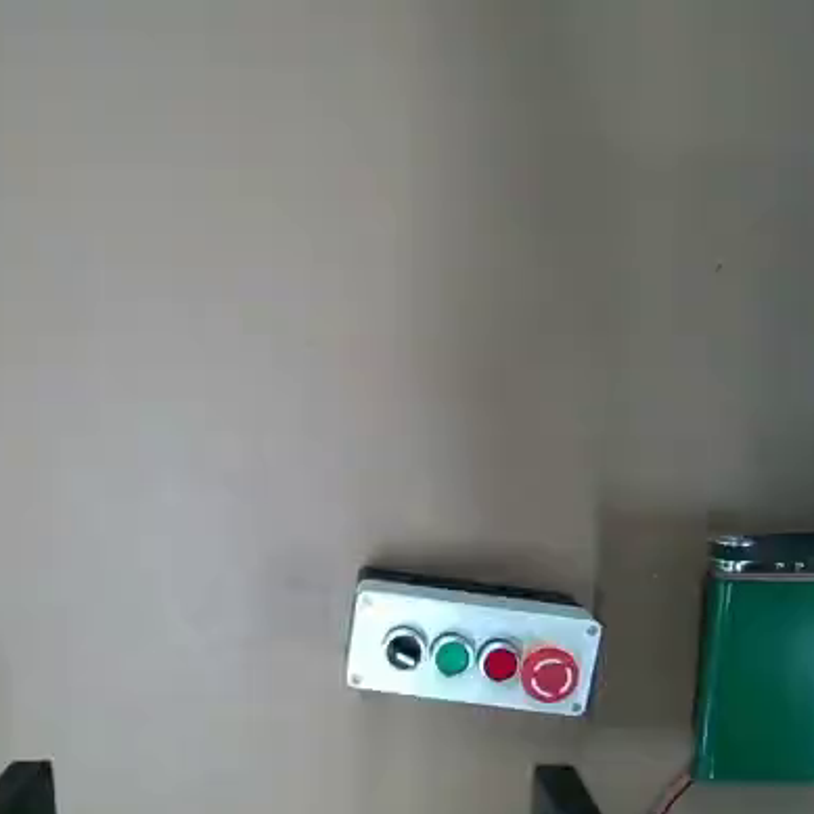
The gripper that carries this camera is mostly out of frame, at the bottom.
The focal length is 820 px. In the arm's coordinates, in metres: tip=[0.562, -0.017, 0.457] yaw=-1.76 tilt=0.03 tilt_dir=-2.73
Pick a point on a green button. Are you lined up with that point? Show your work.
Green button: at (453, 658)
Where the gripper would land: (330, 487)
Error right in the image ~ 0.084 m
Error up in the image ~ -0.108 m
Image right, in the arm's axes = (cos(yaw), sin(yaw)) = (cos(-1.76), sin(-1.76)) = (-0.188, -0.982)
Image up, in the arm's axes = (-sin(yaw), cos(yaw)) = (0.982, -0.188)
Move = error right * image right + error up * image up = 0.084 * (-0.188, -0.982) + (-0.108) * (0.982, -0.188) = (-0.122, -0.062) m
Goal = tip + move = (0.562, -0.017) + (-0.122, -0.062) = (0.440, -0.079) m
Distance to move = sqrt((-0.122)**2 + (-0.062)**2) = 0.137 m
Lined up (within 0.02 m)? 0.137 >= 0.02, so no
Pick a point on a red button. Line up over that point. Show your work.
Red button: at (551, 674)
Where the gripper would land: (330, 487)
Error right in the image ~ 0.150 m
Error up in the image ~ -0.118 m
Image right, in the arm's axes = (cos(yaw), sin(yaw)) = (cos(-1.76), sin(-1.76)) = (-0.188, -0.982)
Image up, in the arm's axes = (-sin(yaw), cos(yaw)) = (0.982, -0.188)
Move = error right * image right + error up * image up = 0.150 * (-0.188, -0.982) + (-0.118) * (0.982, -0.188) = (-0.144, -0.125) m
Goal = tip + move = (0.562, -0.017) + (-0.144, -0.125) = (0.418, -0.142) m
Distance to move = sqrt((-0.144)**2 + (-0.125)**2) = 0.191 m
Lined up before moving (within 0.02 m)? 0.191 >= 0.02, so no
